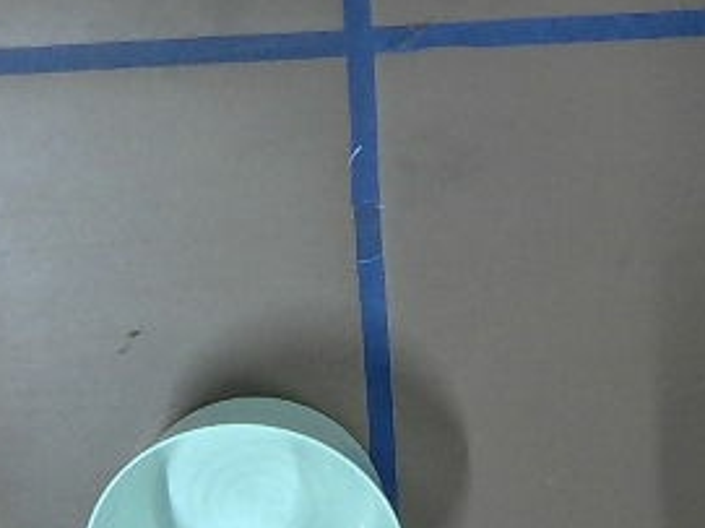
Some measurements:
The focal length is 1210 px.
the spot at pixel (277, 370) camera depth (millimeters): 479
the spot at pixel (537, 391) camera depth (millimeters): 477
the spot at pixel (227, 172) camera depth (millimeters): 452
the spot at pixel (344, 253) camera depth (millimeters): 461
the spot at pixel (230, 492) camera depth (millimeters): 496
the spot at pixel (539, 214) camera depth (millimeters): 451
